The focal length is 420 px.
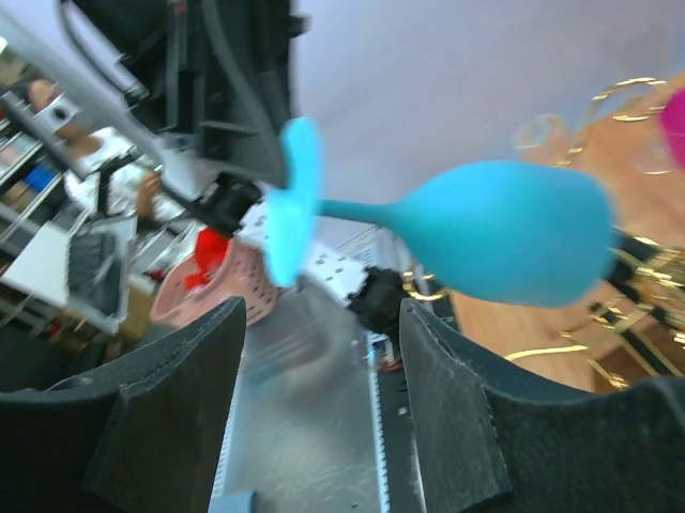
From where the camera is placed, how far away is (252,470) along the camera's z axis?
2.373ft

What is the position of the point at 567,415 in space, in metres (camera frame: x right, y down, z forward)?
(0.024, 0.017, 0.043)

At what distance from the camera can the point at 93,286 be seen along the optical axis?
0.687 m

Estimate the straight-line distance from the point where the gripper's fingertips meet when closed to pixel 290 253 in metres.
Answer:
0.037

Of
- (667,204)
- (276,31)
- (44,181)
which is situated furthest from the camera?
(44,181)

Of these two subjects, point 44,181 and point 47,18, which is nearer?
point 47,18

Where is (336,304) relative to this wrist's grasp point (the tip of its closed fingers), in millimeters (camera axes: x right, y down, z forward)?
(1, 83, 705)

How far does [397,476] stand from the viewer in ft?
1.800

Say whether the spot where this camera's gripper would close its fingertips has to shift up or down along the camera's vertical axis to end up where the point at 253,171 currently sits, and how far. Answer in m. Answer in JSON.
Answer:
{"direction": "up", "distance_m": 0.063}

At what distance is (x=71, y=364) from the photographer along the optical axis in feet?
10.487

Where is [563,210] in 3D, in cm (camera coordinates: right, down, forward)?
(10.6, -2.1, 19.7)

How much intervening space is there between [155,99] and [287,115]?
174 millimetres

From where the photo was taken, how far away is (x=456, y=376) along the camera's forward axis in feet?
0.263

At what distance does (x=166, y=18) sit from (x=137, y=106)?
0.091m

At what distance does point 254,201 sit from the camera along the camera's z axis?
603 mm

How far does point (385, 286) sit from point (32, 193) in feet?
14.050

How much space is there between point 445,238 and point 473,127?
648mm

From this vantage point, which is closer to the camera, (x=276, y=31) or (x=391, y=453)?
(x=276, y=31)

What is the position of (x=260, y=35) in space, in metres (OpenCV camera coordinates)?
(-0.042, -0.117, 0.222)

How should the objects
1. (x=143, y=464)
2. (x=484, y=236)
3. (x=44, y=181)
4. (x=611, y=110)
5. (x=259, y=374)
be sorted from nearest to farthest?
(x=143, y=464) → (x=484, y=236) → (x=611, y=110) → (x=259, y=374) → (x=44, y=181)

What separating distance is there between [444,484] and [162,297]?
105.7 centimetres

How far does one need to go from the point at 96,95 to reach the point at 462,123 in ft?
2.104

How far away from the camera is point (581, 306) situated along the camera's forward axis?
0.534 m

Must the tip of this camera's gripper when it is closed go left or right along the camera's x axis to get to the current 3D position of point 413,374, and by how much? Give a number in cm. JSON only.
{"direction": "right", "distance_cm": 2.8}

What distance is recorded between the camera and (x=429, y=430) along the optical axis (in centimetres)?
10.2

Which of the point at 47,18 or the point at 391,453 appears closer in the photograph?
the point at 391,453

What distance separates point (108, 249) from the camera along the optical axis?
0.711m
